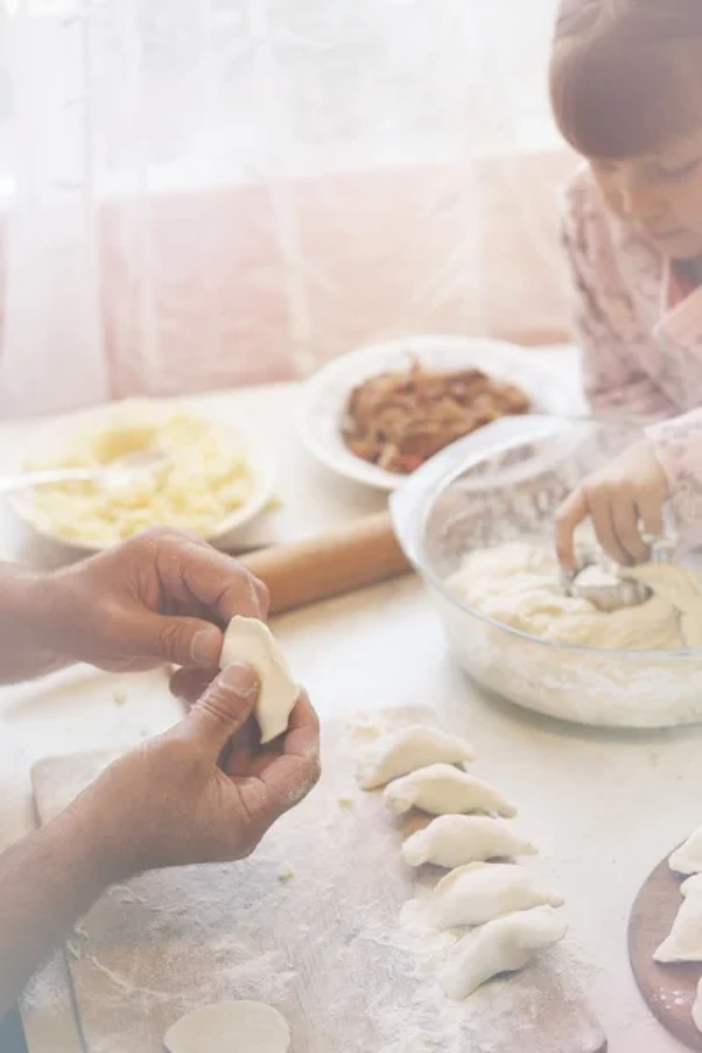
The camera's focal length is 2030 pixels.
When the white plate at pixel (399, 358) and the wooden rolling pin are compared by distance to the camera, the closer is the wooden rolling pin.
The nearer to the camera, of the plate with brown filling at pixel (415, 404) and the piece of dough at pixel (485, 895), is the piece of dough.
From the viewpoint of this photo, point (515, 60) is 6.3ft away.
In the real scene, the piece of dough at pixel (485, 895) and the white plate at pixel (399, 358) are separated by 2.3ft, point to point.
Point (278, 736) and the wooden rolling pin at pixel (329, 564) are 1.0ft apart.
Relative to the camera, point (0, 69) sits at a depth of 5.7ft.
